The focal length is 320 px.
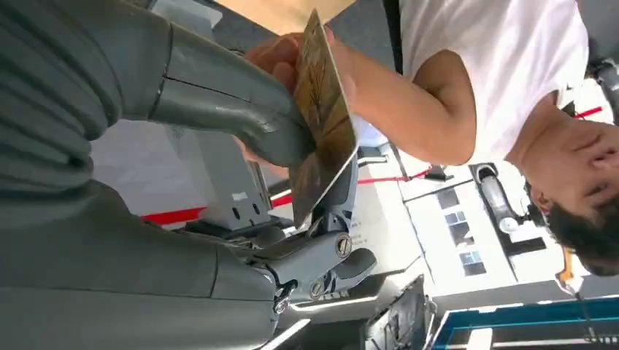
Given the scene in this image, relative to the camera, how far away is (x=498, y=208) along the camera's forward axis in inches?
64.94

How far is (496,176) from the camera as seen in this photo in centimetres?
165.5

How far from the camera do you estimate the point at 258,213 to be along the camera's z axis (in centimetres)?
127.7

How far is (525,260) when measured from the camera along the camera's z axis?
504.6cm

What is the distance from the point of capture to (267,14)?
0.465m

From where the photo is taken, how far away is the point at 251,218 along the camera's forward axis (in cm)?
124.2

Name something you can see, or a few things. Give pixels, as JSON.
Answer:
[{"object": "thin gold-brown patterned card", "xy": [322, 117]}]

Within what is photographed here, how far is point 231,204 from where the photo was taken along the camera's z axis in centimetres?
121.4
